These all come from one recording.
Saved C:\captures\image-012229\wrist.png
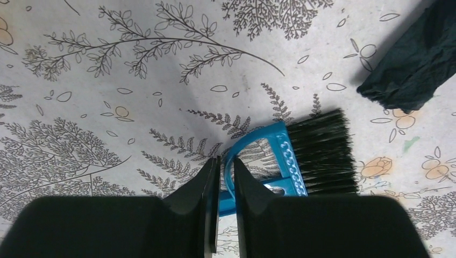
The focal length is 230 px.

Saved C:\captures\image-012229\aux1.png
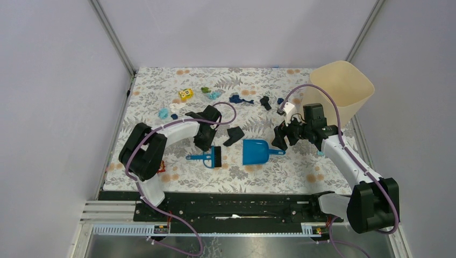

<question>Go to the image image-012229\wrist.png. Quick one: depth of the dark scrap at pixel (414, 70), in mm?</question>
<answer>104 mm</answer>
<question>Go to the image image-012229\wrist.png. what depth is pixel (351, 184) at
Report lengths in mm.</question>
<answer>152 mm</answer>
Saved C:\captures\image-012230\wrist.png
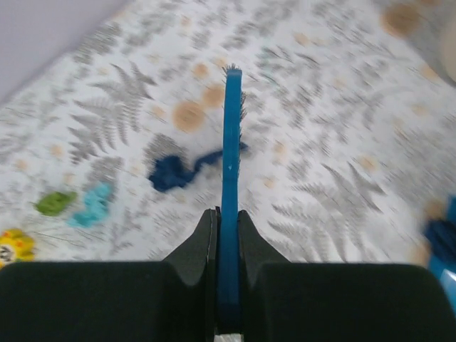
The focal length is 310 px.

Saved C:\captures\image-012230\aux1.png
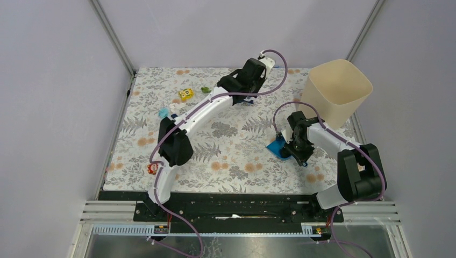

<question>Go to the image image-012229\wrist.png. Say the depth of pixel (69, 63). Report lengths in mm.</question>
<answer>117 mm</answer>
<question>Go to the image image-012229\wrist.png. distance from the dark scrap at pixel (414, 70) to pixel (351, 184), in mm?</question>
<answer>79 mm</answer>
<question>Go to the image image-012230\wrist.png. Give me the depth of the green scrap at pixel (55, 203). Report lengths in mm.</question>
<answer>382 mm</answer>
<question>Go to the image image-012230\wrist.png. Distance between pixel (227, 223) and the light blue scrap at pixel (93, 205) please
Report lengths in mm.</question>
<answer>308 mm</answer>
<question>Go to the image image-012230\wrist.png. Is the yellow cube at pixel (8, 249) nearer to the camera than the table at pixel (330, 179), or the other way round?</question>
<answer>the table</answer>
